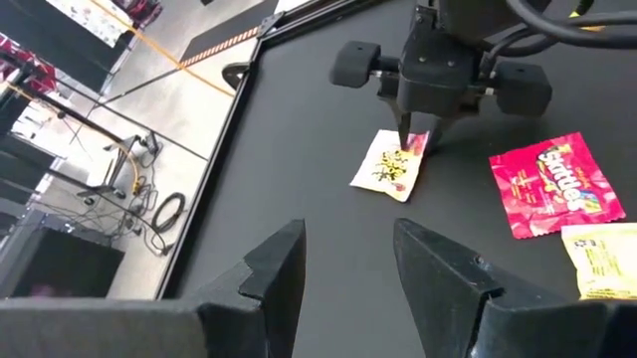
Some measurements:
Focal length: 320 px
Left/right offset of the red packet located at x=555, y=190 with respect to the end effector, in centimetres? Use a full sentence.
Taken left-right from the claw, the red packet located at x=555, y=190 is located 18.2 cm right.
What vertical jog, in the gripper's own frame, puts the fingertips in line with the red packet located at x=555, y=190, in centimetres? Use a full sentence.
The up/down offset of the red packet located at x=555, y=190 from the tool axis, in gripper coordinates, is 4.0 cm down.
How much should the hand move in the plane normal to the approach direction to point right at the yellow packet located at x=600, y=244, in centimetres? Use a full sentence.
In the gripper's frame, pointing the fingers straight at the yellow packet located at x=600, y=244 calls for a shift of 18.8 cm right and 6.3 cm down.
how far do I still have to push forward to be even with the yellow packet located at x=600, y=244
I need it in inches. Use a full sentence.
The yellow packet located at x=600, y=244 lies ahead of the gripper tips, along the gripper axis, by 4.0 in.
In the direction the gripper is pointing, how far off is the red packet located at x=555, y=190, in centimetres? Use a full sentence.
The approach-axis offset between the TCP and the red packet located at x=555, y=190 is 14.8 cm.
